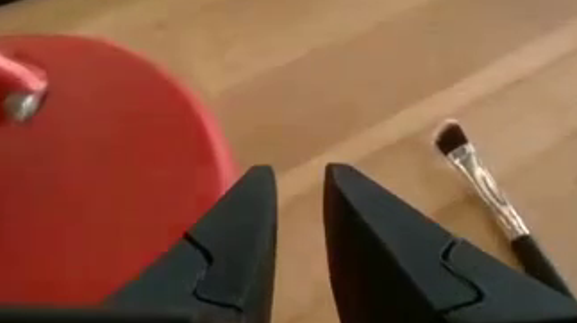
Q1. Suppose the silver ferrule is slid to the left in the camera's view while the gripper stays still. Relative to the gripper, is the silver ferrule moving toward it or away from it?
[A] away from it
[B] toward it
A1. B

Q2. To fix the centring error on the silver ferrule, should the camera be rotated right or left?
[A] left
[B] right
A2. B

